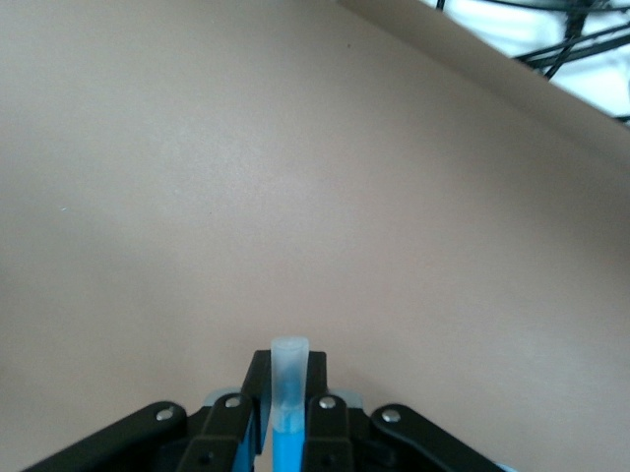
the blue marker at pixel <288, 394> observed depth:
15 centimetres.
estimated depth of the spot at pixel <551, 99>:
35 centimetres.
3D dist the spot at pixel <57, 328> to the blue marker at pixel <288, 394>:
29 centimetres.
